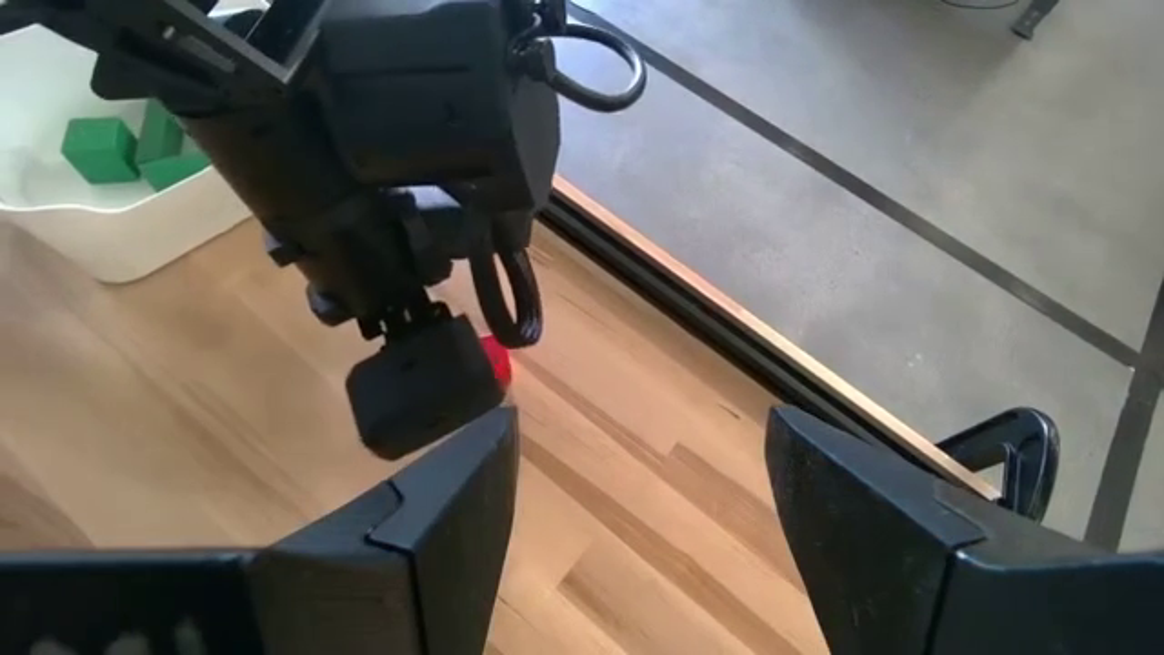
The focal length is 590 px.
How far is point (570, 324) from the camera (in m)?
0.40
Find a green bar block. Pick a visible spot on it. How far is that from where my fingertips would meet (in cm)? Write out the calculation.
Where the fingertips would meet: pixel (652, 429), depth ≈ 10.9 cm
Green bar block: pixel (99, 146), depth ≈ 37.9 cm
Forward = object depth − fingertip depth = 37.9 − 10.9 = 27.0 cm
Right of the fingertips ≈ -33.3 cm
Down from the fingertips ≈ -13.7 cm
Distance = √(forward² + right² + down²) = √(27.0² + (-33.3)² + (-13.7)²) = 45.0 cm
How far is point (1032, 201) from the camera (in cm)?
185.2
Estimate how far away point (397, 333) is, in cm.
27.4
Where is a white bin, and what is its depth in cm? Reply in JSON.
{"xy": [122, 228], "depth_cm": 34.1}
